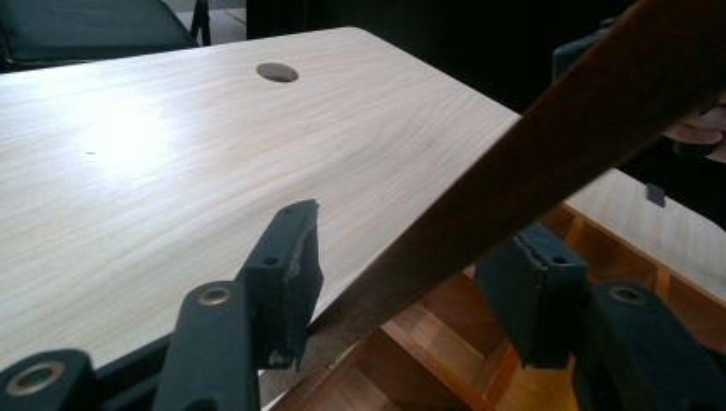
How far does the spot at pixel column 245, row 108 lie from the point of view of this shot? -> 37.2 cm.
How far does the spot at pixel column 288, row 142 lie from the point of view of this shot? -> 35.0 cm.
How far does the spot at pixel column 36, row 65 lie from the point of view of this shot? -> 74.5 cm.
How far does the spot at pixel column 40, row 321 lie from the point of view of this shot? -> 19.0 cm.
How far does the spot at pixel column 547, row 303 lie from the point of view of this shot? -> 6.9 cm.
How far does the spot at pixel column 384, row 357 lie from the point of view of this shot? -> 18.7 cm.
